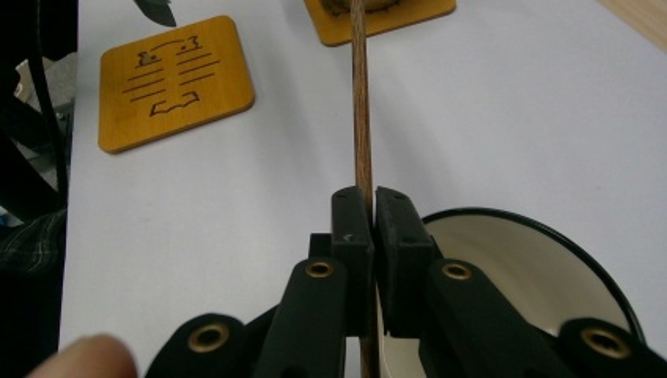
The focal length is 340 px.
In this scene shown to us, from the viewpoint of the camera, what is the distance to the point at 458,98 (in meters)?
0.284

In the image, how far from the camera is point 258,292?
0.225 m

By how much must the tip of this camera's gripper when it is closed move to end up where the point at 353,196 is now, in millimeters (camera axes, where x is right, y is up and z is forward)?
(-4, 5, -21)

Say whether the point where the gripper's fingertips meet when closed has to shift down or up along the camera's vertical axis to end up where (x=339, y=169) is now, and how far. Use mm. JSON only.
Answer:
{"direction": "up", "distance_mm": 22}

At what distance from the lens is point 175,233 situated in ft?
0.829

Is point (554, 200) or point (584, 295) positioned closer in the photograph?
point (584, 295)

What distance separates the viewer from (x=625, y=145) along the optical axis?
246mm

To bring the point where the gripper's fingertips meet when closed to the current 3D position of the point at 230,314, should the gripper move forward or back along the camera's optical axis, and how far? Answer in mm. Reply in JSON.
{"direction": "forward", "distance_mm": 108}

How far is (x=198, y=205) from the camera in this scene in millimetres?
262

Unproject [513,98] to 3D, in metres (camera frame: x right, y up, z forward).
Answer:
(0.147, 0.074, 0.277)

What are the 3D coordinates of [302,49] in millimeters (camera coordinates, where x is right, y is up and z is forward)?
(-30, 136, 334)

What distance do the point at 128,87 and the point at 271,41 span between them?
14.5 cm

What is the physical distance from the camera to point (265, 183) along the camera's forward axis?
26.5 centimetres

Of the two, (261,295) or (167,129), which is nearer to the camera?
(261,295)

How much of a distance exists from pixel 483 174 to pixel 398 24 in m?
0.177

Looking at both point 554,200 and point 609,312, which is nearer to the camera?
point 609,312

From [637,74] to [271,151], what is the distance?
0.995 feet

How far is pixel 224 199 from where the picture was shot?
26.2 cm

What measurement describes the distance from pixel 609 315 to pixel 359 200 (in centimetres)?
9.9

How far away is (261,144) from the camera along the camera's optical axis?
0.284 m

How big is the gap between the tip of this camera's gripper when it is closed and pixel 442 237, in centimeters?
4.8

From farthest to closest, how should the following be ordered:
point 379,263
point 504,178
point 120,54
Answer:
point 120,54 → point 504,178 → point 379,263

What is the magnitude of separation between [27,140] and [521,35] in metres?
1.525

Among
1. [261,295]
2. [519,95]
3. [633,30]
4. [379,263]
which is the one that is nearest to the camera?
[379,263]

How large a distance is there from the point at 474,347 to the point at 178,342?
0.045 metres

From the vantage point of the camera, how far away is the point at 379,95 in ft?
0.968

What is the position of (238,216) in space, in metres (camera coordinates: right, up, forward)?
(-0.070, -0.020, 0.254)
